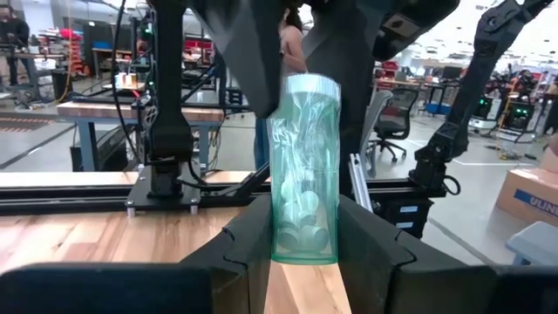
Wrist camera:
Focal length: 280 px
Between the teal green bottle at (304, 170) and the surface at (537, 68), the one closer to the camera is the teal green bottle at (304, 170).
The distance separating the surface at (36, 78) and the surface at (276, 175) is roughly 18 feet.
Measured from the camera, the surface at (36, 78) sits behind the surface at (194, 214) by 12 feet.
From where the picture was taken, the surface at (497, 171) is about 12 feet away.
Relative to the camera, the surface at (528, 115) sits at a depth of 15 feet.
